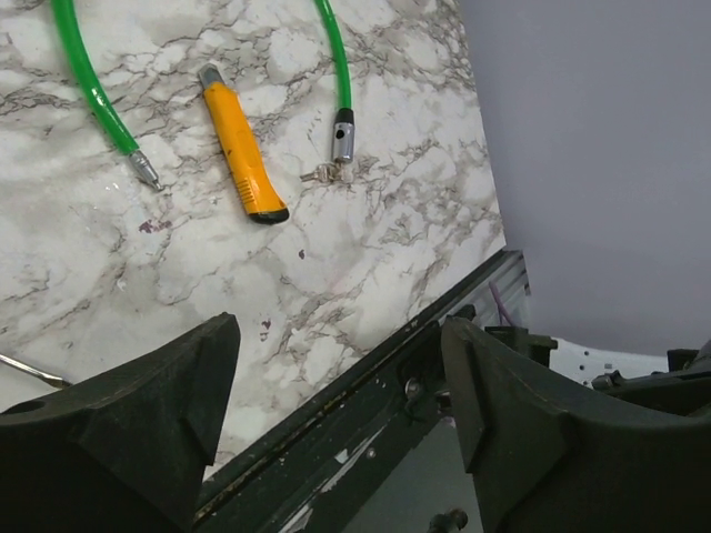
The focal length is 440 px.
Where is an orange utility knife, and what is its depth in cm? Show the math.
Position in the image: (264, 208)
Opposite edges: (203, 68), (273, 224)
Size in the image = √((273 − 203)² + (224 − 68)²) = 171 px
Real size ≈ 14.2 cm
Distance from the camera = focal length × real size / size in the image = 440 × 14.2 / 171 = 36.5 cm
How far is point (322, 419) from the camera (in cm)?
45.6
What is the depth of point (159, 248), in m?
0.336
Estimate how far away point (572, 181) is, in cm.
70.4
